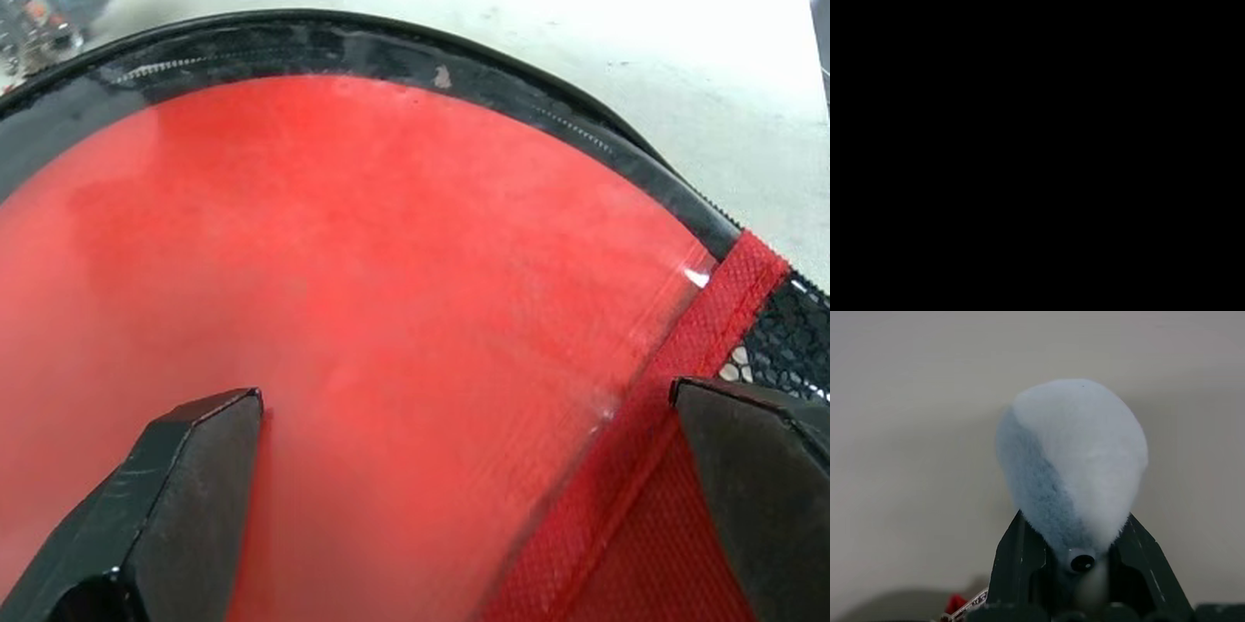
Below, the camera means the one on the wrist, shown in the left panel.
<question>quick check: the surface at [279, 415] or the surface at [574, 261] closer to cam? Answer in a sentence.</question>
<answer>That's the surface at [279, 415].</answer>
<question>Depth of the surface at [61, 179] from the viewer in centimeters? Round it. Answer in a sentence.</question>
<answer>The camera is 14 centimetres from the surface at [61, 179].</answer>
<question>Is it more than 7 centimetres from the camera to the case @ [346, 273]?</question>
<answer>Yes</answer>
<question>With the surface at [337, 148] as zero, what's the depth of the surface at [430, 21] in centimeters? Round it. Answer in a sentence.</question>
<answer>I'd say 8 centimetres.</answer>
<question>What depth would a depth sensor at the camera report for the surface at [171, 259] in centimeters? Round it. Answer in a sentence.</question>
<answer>It's roughly 12 centimetres from the lens.</answer>
